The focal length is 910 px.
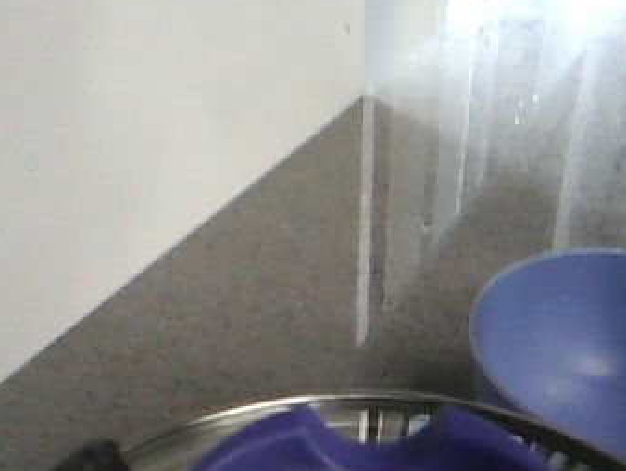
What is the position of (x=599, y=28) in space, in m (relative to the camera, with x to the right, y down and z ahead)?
(0.307, -0.222, 0.960)

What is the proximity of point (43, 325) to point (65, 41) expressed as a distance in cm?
14.0

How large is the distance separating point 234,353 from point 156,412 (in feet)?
0.181

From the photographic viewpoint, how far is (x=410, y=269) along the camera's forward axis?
54.5 cm

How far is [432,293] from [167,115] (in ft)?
0.595

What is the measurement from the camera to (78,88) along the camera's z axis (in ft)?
1.499

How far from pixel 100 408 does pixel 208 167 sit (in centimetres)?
19.5

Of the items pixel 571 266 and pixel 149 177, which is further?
pixel 149 177

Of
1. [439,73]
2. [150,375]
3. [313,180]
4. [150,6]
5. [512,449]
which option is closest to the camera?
[512,449]

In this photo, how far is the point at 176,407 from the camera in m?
0.438

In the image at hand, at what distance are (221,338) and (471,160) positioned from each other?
27.7 centimetres

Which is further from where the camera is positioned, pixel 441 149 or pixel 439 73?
pixel 439 73

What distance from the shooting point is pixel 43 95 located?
1.431 feet

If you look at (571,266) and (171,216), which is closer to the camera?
(571,266)

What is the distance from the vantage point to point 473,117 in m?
0.745

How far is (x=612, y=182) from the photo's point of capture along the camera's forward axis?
65.0cm

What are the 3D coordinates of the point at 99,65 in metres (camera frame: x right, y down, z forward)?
(-0.104, -0.083, 0.467)

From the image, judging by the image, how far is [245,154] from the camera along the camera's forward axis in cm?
62.4

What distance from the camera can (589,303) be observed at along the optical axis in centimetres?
43.7

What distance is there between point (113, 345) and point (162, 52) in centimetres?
15.9

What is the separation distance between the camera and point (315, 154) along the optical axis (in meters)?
0.674

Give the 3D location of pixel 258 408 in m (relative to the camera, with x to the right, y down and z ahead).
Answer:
(-0.012, 0.039, 0.208)

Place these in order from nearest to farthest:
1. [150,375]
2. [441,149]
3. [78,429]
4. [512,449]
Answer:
[512,449] < [78,429] < [150,375] < [441,149]
